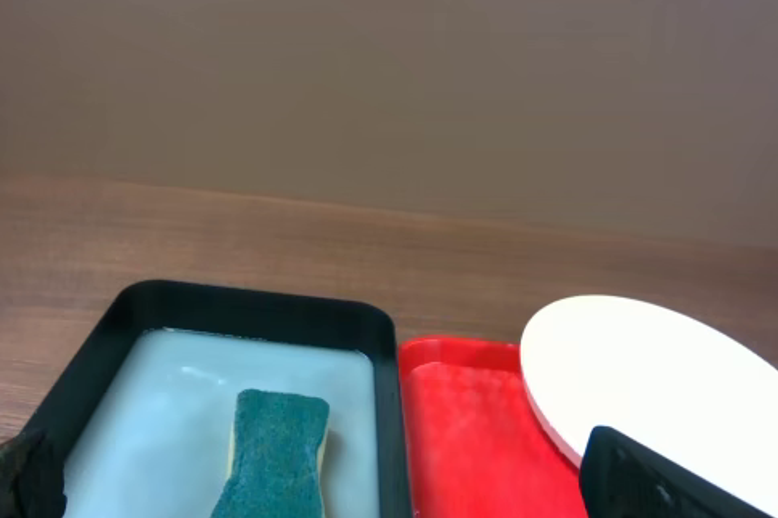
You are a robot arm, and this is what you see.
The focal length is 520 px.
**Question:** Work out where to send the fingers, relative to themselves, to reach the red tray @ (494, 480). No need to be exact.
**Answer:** I'd say 99 mm right, 166 mm down and 145 mm forward.

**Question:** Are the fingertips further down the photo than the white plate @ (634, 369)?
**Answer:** Yes.

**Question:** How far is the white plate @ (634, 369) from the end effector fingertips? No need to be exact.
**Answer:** The white plate @ (634, 369) is 363 mm away.

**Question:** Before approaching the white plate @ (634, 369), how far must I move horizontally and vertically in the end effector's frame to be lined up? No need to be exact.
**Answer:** The in-plane displacement from the gripper axis to the white plate @ (634, 369) amounts to 226 mm right and 157 mm down.

